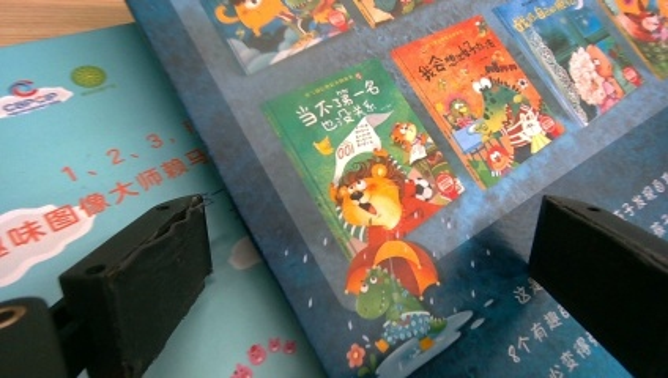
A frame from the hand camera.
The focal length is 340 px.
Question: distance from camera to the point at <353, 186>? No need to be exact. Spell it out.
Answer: Nine centimetres.

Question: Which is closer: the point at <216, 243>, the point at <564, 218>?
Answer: The point at <564, 218>.

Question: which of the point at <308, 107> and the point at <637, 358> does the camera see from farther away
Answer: The point at <308, 107>.

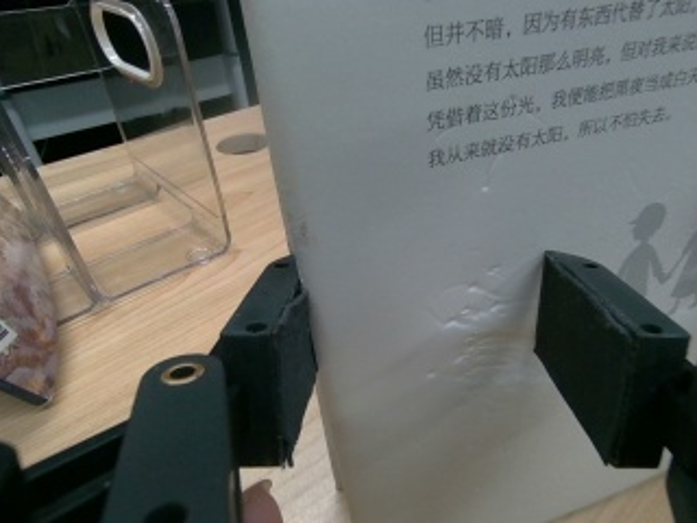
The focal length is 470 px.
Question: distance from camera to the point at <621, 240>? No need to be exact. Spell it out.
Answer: Ten centimetres.

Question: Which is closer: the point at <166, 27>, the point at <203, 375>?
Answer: The point at <203, 375>.

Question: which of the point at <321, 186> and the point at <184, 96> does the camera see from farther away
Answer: The point at <184, 96>.

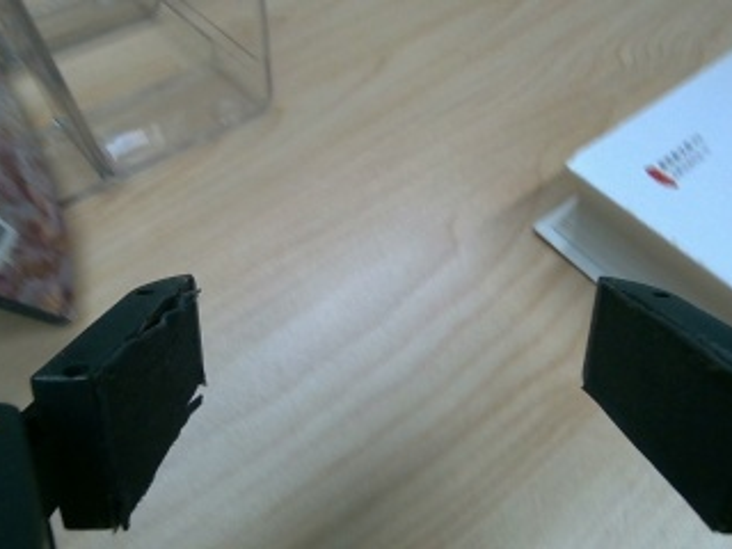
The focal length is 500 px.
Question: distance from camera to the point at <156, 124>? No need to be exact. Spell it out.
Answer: Twenty-one centimetres.

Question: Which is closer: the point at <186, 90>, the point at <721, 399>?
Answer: The point at <721, 399>.

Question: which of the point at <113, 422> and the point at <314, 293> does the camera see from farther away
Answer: The point at <314, 293>.

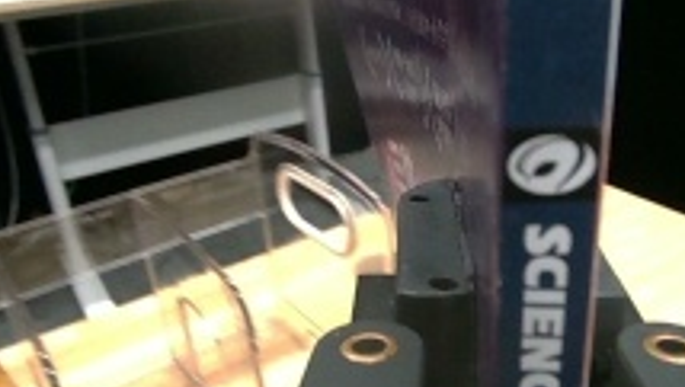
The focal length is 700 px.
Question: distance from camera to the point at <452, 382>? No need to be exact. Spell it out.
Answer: Eight centimetres.

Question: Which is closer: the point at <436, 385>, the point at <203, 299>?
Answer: The point at <436, 385>.

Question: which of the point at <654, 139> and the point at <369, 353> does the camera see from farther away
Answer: The point at <654, 139>.

